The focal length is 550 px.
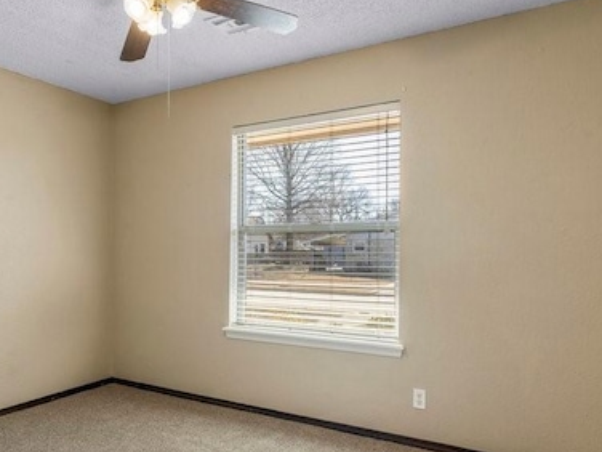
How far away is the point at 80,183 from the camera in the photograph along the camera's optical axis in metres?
4.27

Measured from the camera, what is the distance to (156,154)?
14.3 ft

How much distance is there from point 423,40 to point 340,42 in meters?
0.48

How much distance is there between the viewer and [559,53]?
122 inches

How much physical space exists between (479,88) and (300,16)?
108 centimetres

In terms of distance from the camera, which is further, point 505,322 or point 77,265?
point 77,265

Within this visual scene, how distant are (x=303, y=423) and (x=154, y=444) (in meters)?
1.03

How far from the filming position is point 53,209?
13.2ft

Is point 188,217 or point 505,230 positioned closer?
point 505,230

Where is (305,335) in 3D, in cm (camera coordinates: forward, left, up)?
(372, -2, -75)

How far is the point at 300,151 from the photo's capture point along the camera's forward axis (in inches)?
153

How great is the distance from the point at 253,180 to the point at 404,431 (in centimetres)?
198

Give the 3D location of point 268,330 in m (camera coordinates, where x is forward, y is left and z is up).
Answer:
(3.85, 0.24, -0.75)

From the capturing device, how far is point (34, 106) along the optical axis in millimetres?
3871

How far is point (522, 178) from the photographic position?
315 cm

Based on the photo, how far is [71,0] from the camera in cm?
274

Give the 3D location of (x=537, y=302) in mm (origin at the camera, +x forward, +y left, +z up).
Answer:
(3090, -1222, -408)

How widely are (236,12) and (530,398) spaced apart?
96.6 inches

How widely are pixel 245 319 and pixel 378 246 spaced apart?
114 centimetres

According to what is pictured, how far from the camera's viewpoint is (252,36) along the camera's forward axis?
334cm
